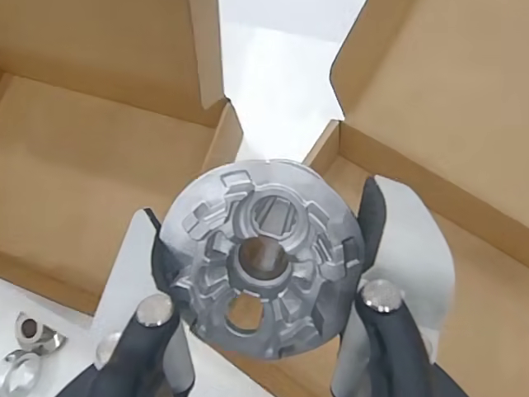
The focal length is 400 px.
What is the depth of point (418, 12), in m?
0.292
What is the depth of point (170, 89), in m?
0.366
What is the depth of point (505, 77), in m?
0.280
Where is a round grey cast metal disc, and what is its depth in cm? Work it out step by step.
Pixel: (266, 245)
Opposite edges: (243, 162), (288, 355)
Size in pixels = √((288 - 243)² + (355 - 162)²) = 198 px
Actual size ≈ 5.9 cm
Distance = focal length · actual size / size in pixels = 400 · 5.9 / 198 = 11.9 cm
